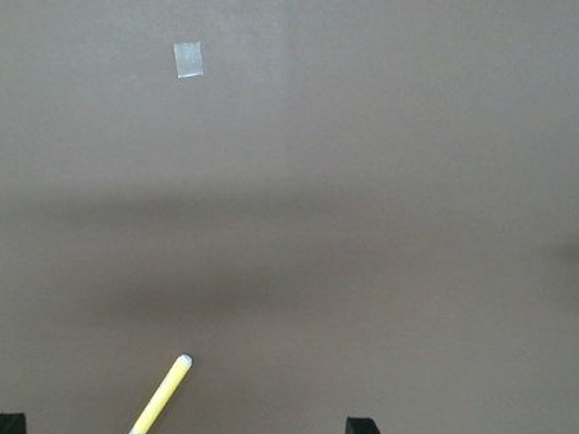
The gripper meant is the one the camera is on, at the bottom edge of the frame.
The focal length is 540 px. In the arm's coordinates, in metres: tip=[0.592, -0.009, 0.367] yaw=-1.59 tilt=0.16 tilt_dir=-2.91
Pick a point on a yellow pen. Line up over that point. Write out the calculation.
Yellow pen: pixel (155, 406)
Spot straight below the gripper: (194, 195)
Offset right in the picture ≈ -0.048 m
Offset up in the picture ≈ -0.224 m
Picture right, in the arm's axes = (cos(yaw), sin(yaw)) = (cos(-1.59), sin(-1.59)) = (-0.019, -1.000)
Picture up, in the arm's axes = (-sin(yaw), cos(yaw)) = (1.000, -0.019)
Move = offset right × picture right + offset up × picture up = -0.048 × (-0.019, -1.000) + (-0.224) × (1.000, -0.019) = (-0.223, 0.052) m
New position = tip + move = (0.592, -0.009) + (-0.223, 0.052) = (0.369, 0.043) m
Length of the move = √((-0.223)² + 0.052²) = 0.229 m
Lined up already (within 0.02 m)? 0.229 ≥ 0.02, so no
